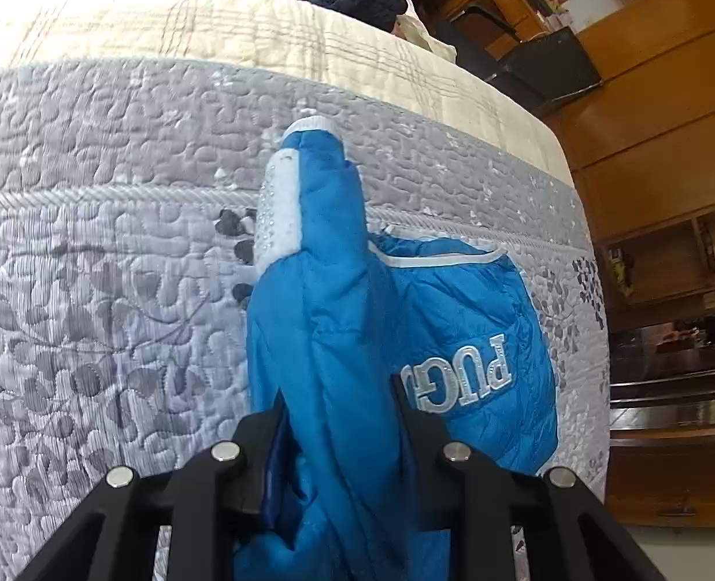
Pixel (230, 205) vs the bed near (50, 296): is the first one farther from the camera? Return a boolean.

true

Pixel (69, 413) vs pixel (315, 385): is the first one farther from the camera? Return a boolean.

true

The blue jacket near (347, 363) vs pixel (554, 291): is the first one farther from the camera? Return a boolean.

false

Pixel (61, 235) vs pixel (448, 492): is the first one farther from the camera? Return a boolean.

true

